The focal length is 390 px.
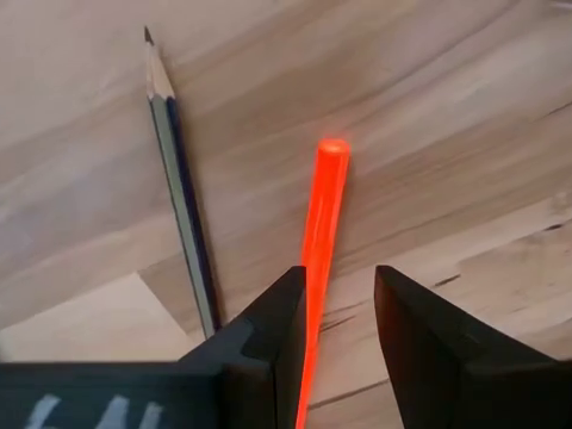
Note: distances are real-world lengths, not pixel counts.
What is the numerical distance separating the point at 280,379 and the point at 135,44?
0.09 m

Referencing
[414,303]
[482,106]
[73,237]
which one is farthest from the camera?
[73,237]

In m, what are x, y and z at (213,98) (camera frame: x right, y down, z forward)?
(-0.020, -0.033, 0.111)

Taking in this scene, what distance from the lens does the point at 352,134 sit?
0.11 m

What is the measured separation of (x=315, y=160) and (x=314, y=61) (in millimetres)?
28

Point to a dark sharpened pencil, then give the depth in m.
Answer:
(184,204), 0.121 m

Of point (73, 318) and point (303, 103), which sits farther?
point (73, 318)

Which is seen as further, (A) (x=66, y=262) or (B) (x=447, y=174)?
(A) (x=66, y=262)

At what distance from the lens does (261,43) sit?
10.4 centimetres

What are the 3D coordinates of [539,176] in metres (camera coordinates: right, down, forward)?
(0.079, -0.012, 0.116)

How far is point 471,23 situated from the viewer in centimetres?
9.9

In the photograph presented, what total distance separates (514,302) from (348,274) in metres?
0.06

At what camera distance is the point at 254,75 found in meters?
0.11

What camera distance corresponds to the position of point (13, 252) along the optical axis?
0.454 feet

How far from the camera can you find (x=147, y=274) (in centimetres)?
14.0

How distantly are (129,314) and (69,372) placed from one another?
0.12 metres

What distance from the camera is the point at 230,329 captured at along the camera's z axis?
69 millimetres

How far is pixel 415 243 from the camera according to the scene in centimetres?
12.8
